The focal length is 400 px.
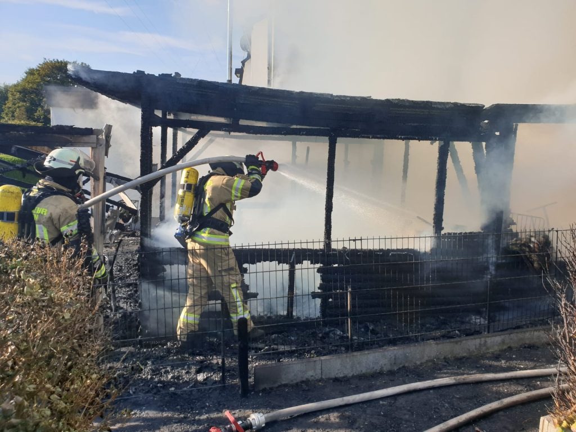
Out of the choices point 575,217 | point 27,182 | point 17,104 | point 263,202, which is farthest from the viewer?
point 17,104

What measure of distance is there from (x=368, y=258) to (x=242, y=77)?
19.8m

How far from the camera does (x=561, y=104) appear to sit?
22.4 feet

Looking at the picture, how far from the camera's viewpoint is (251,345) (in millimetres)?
5188

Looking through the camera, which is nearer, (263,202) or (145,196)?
(145,196)

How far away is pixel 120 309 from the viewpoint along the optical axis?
5.72 m

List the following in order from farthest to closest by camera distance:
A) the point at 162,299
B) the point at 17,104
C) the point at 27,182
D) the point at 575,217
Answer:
the point at 17,104
the point at 575,217
the point at 27,182
the point at 162,299

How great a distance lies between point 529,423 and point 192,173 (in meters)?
4.49

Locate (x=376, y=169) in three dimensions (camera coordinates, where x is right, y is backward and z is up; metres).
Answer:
(3.76, -17.08, 1.99)

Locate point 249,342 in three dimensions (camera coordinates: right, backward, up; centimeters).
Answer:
(-50, -527, -165)

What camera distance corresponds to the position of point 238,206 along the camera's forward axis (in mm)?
15508

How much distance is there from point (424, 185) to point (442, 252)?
32.2 feet

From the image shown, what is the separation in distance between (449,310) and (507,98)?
34.5 feet

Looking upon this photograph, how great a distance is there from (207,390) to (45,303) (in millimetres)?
2241

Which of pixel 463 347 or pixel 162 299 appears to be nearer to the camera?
pixel 463 347

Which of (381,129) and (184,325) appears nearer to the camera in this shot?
(184,325)

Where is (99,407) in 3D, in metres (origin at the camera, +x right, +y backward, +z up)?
(-1.15, -2.46, -1.17)

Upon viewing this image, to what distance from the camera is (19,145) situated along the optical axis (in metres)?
7.22

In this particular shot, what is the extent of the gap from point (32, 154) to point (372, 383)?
7144mm

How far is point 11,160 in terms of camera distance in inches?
448

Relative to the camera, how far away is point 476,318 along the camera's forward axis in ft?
21.4

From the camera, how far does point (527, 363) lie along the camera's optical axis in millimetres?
4809

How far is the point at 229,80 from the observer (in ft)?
37.8
